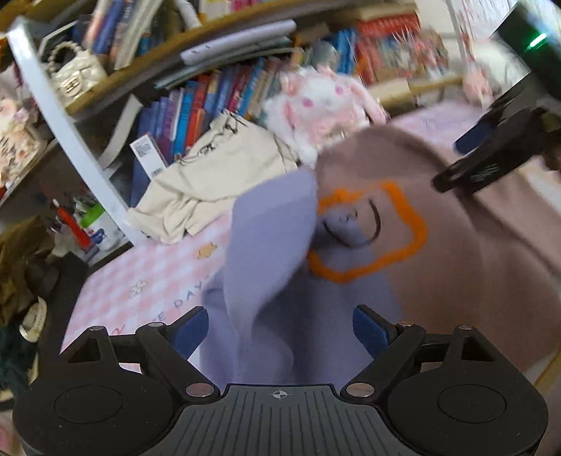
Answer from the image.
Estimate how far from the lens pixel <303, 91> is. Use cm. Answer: 42.6 cm or so.
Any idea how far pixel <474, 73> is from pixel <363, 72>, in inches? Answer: Looks like 11.6 in.
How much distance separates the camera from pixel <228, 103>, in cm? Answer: 52.7 cm.
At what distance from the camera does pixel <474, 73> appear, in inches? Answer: I'd estimate 18.4 in.
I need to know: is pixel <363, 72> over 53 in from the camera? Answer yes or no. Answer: No.
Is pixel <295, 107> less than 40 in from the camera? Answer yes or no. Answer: Yes.
